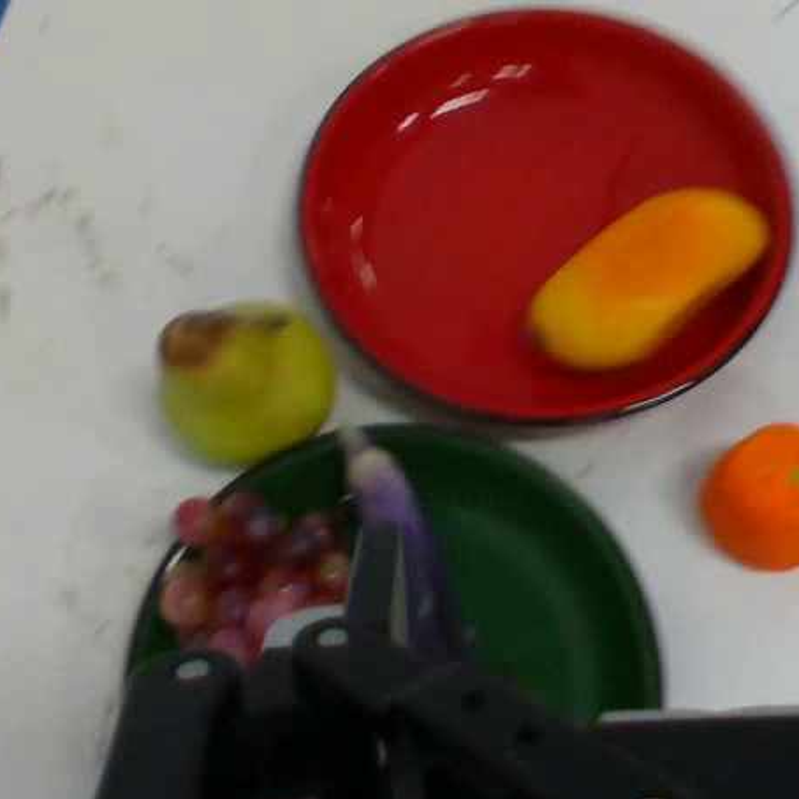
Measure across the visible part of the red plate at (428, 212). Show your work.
Physical span: about 23.3 cm
Edge pixels: (298, 216), (792, 216)
Span in the image = 792 - 298 = 494 px
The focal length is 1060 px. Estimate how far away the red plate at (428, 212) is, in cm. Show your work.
Distance = focal length * physical span / span in the image = 1060 * 23.3 / 494 = 50.0 cm
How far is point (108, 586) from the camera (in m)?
0.485
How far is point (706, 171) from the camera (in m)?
0.538
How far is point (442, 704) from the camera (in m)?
0.112
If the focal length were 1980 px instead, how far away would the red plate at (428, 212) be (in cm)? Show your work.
Distance = focal length * physical span / span in the image = 1980 * 23.3 / 494 = 93.4 cm
